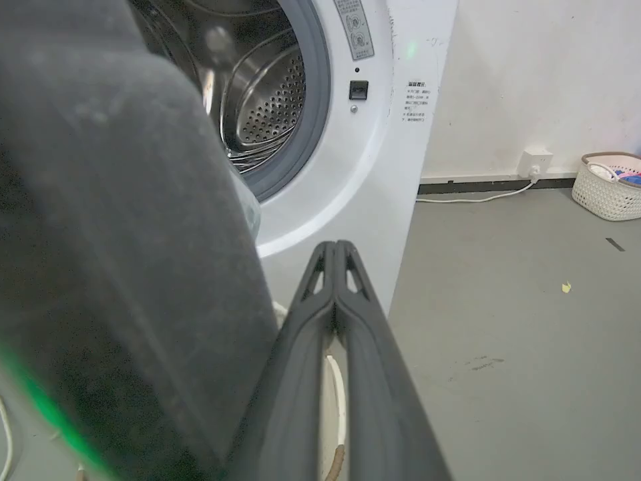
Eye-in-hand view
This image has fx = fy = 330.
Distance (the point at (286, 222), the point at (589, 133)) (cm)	118
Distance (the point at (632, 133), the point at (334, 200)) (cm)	129
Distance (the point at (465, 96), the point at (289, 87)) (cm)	55
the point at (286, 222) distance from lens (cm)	48
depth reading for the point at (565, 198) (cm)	111
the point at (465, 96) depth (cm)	91
